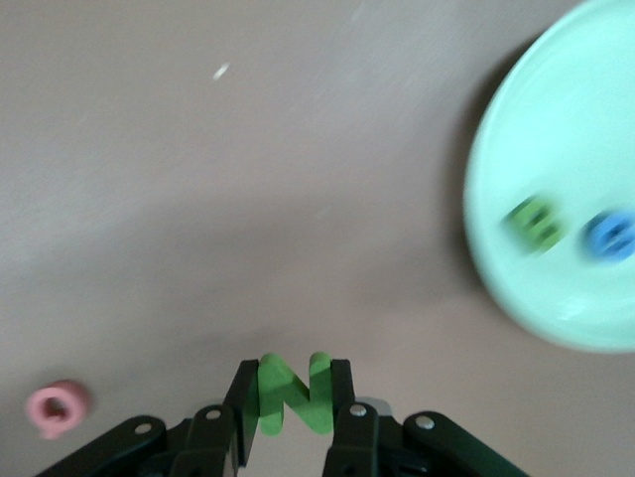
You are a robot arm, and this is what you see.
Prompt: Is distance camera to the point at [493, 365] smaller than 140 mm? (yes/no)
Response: No.

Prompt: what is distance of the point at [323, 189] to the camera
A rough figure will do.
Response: Approximately 226 mm.

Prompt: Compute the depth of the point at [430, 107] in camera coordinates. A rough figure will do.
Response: Approximately 218 mm.

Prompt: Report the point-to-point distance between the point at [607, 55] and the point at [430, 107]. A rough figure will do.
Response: Approximately 99 mm.

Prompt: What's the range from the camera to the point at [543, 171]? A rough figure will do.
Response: Approximately 224 mm.

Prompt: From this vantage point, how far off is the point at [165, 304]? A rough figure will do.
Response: Approximately 239 mm.

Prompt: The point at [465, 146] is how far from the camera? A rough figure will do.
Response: Approximately 223 mm.

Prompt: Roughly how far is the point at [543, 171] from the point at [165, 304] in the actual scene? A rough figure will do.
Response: Approximately 242 mm.

